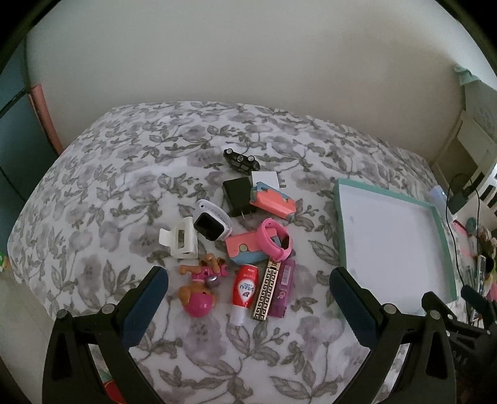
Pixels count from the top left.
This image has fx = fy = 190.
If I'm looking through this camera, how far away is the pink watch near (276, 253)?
It's roughly 22.1 centimetres from the lens.

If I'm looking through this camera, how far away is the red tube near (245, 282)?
It's roughly 21.5 centimetres from the lens.

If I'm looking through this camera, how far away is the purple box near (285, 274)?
It's roughly 23.1 centimetres from the lens.

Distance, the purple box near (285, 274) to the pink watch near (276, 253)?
approx 3.5 centimetres

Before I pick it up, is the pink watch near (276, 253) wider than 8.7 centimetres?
No.

